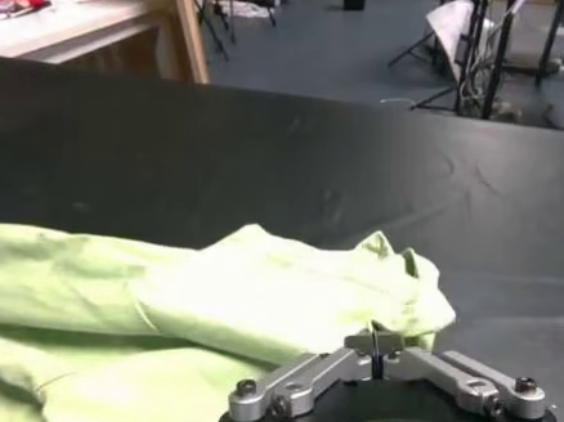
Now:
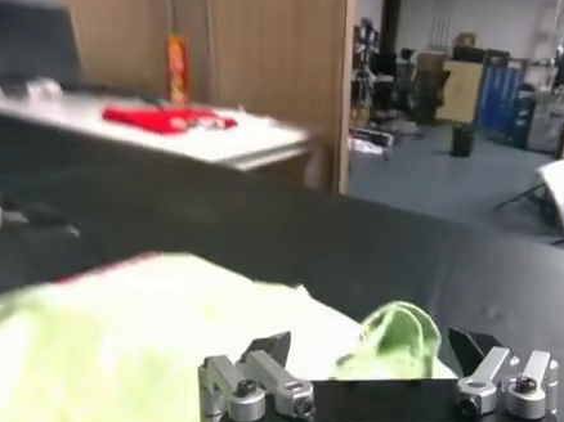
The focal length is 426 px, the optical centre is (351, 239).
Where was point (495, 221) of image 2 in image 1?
[388, 79]
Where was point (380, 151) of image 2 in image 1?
[266, 13]
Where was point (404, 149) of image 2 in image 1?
[294, 9]
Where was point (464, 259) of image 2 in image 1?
[268, 129]
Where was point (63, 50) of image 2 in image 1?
out of view
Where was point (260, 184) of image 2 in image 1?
[68, 78]
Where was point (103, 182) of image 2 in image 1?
out of view
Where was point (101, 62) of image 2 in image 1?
out of view
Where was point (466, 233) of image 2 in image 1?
[279, 102]
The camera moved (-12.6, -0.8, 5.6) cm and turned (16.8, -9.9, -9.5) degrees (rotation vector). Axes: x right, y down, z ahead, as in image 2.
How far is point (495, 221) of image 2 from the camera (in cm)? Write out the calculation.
Same point in image 1: (388, 79)
Lens distortion: small
Without the rotation = (388, 79) rotated by (-16.8, 9.9, 9.5) degrees = (475, 222)
Shift in x = 475 - 495 = -20 px
Pixels from centre = 475 - 351 = 124 px
Depth = (focal length × move right - pixels from centre × move ahead) / shift = (426 × (-12.6) - 124 × 5.6) / (-20) = (-5367.6 - 694.4) / (-20) = -6062 / (-20) = 303.1 cm
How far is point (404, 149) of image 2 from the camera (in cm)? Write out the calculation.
Same point in image 1: (294, 9)
Lens distortion: small
Without the rotation = (294, 9) rotated by (-16.8, 9.9, 9.5) degrees = (395, 152)
Shift in x = 395 - 404 = -9 px, too small to triangulate
Depth ≈ 511.9 cm
